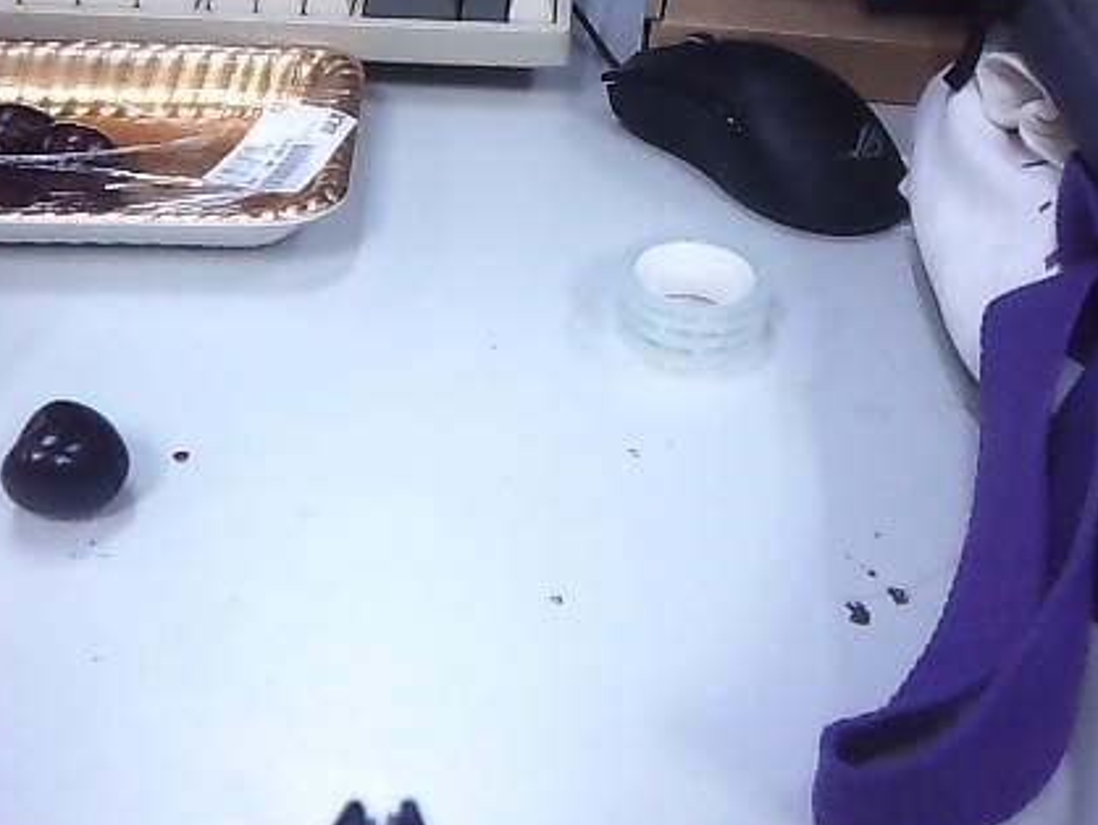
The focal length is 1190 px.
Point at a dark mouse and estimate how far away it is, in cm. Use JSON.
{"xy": [765, 119], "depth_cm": 41.4}
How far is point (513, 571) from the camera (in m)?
0.285
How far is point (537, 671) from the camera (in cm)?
26.2
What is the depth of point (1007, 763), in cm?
22.0
